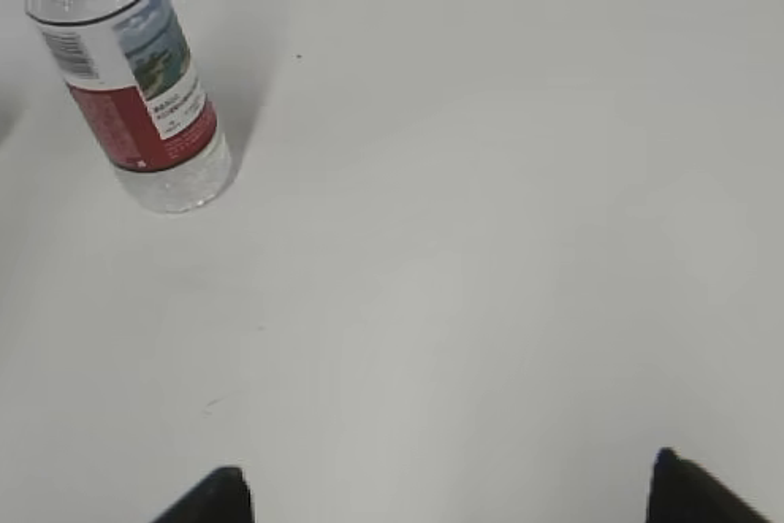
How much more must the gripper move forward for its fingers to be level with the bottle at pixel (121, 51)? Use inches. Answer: 11.6 in
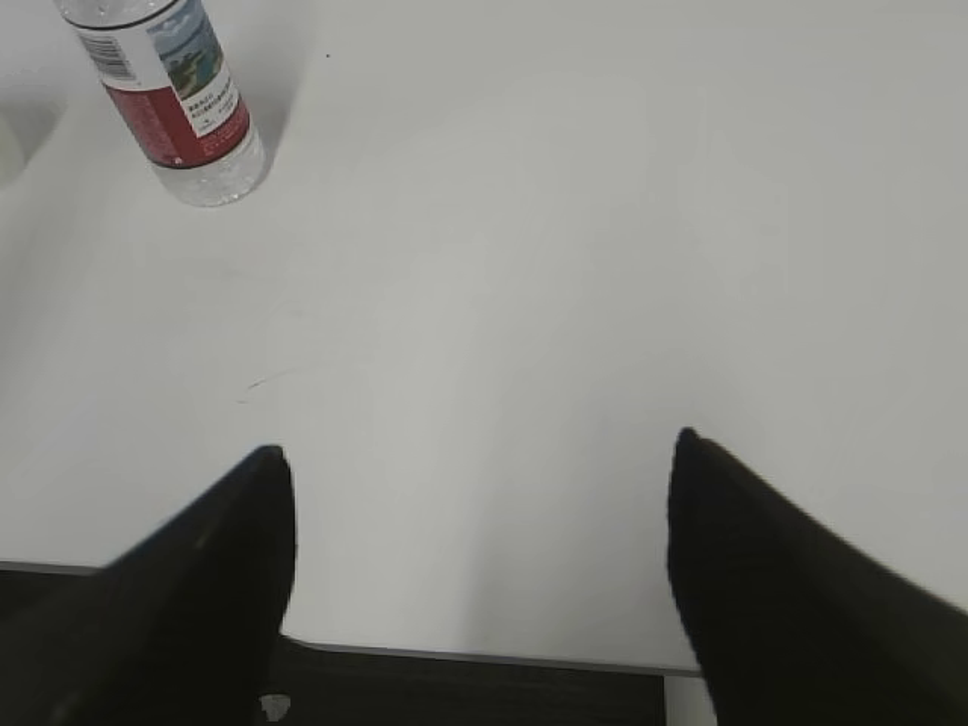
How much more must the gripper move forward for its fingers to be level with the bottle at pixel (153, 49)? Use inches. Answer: 11.5 in
